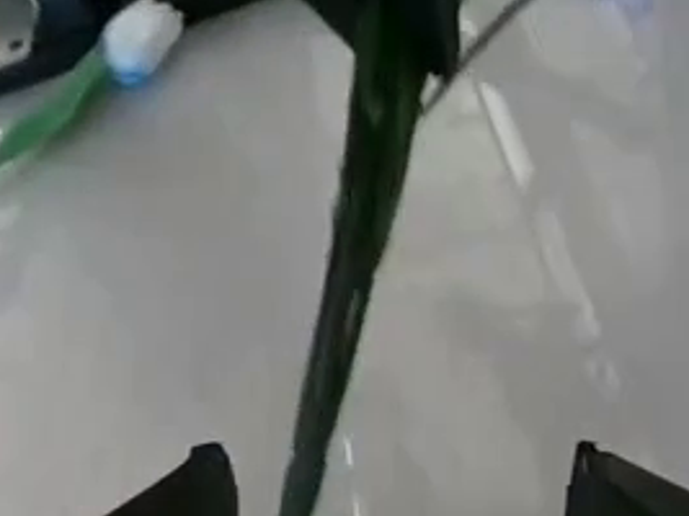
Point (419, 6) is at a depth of 17 cm.
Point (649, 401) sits 26 cm from the camera.
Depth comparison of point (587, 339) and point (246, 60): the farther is point (246, 60).
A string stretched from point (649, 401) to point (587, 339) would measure 3 cm.
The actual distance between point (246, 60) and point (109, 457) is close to 24 cm.
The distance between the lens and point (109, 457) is 31 cm.
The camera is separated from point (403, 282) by 33 cm.
